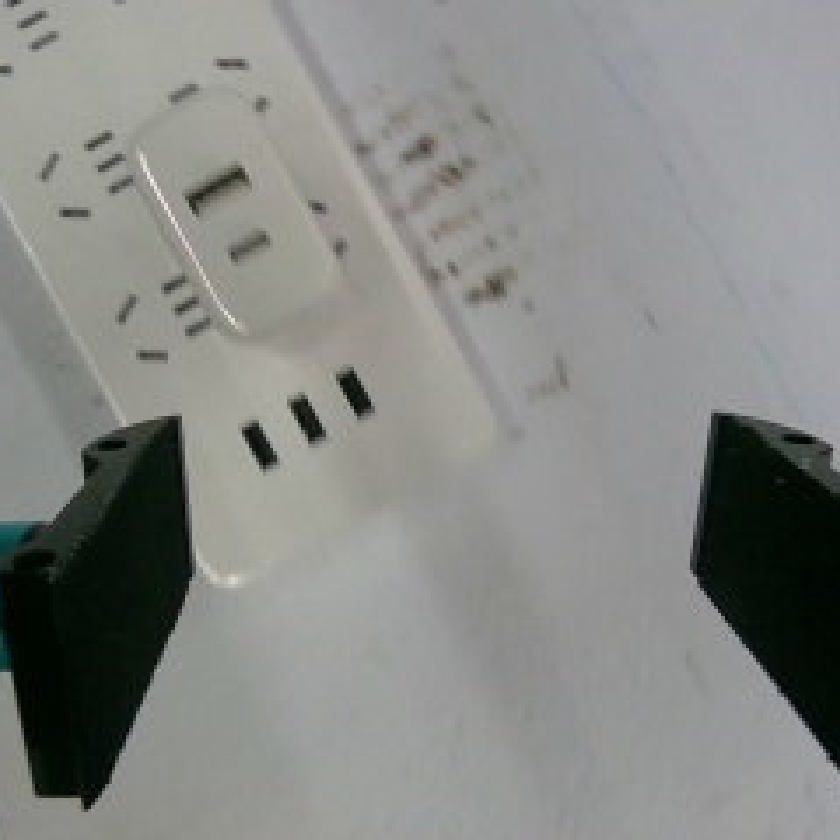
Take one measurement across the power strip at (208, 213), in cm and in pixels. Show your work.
True size ≈ 8.4 cm
Opposite edges: (55, 298), (340, 141)
Size in pixels = sqrt((340 - 55)^2 + (298 - 141)^2) = 325 px
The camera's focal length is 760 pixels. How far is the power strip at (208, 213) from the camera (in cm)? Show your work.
Distance from the camera = focal length * true size / size in pixels = 760 * 8.4 / 325 = 19.6 cm
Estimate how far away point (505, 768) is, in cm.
22.6
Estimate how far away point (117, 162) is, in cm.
19.6
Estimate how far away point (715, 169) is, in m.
0.222
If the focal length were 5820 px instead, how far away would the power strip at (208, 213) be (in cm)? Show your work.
Distance from the camera = focal length * true size / size in pixels = 5820 * 8.4 / 325 = 150.4 cm
